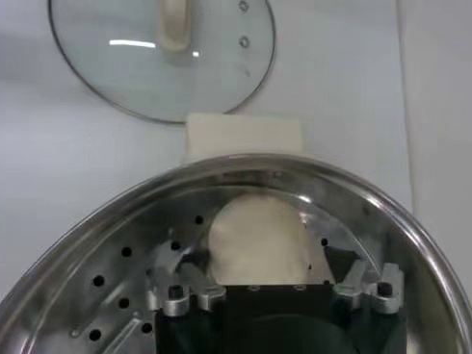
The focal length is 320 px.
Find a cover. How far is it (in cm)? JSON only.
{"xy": [161, 48], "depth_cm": 40.6}
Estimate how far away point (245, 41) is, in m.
0.444
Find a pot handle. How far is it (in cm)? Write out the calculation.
Position in the image: (241, 138)
Edges: (186, 138), (301, 129)
Apparent span = √((301 − 186)² + (138 − 129)²) = 115 px
Real span ≈ 7.9 cm
Distance = focal length × real span / apparent span = 320 × 7.9 / 115 = 22.0 cm
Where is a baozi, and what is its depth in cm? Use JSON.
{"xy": [257, 240], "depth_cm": 22.8}
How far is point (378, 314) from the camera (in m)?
0.146
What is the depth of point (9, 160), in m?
0.338
